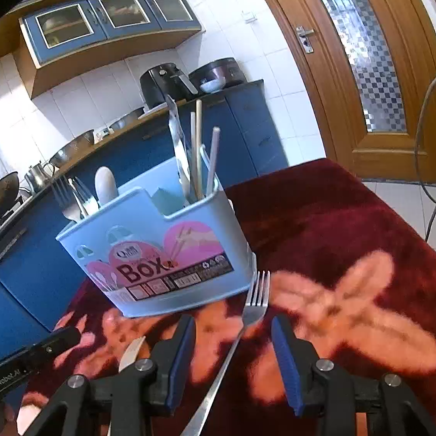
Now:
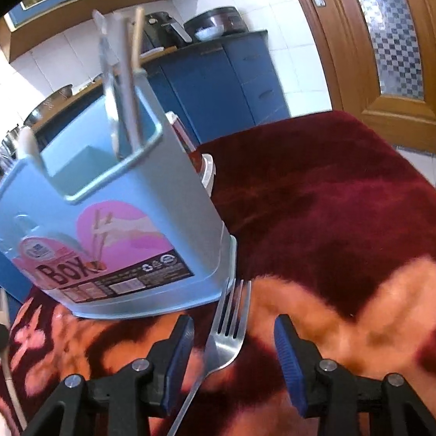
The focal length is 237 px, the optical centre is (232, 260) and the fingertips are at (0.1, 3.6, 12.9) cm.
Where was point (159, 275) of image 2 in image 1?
[212, 270]
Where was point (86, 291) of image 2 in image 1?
[152, 287]
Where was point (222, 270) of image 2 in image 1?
[250, 269]
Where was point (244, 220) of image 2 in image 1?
[260, 242]
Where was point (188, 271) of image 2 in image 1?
[231, 268]
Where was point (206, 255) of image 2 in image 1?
[242, 258]
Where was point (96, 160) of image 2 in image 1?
[166, 197]
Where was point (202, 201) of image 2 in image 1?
[238, 227]
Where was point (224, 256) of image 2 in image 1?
[250, 261]
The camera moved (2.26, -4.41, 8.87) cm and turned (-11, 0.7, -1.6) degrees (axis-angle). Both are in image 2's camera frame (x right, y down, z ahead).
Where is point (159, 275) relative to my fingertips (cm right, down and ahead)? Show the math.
In image 1: (212, 270)
Lens distortion: small
Without the rotation = (212, 270) rotated by (11, -0.7, 1.6) degrees = (209, 224)
Shift in y = 224 − 275 = -51 px
Pixels from centre = 224 − 260 = -36 px
Depth = (focal length × move down − pixels from centre × move ahead) / shift = (237 × (-4.41) − (-36) × 8.87) / (-51) = (-1045.17 − (-319.32)) / (-51) = -725.85 / (-51) = 14.2 cm
Right of the camera ≈ -4.6 cm
Down from the camera ≈ 0.9 cm
Offset = (right, down, depth) − fingertips = (-4.6, 0.9, 14.2) − (0.1, 3.6, 12.9) = (-4.7, -2.7, 1.3) cm
Would the fingertips close on that exact spot? no
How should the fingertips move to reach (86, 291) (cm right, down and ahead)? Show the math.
In image 1: (152, 287)
Lens distortion: too large to triangulate
Depth ≈ 15.5 cm
Right of the camera ≈ -11.2 cm
Down from the camera ≈ 2.4 cm
Offset = (right, down, depth) − fingertips = (-11.2, 2.4, 15.5) − (0.1, 3.6, 12.9) = (-11.3, -1.2, 2.6) cm
Would the fingertips close on that exact spot? no
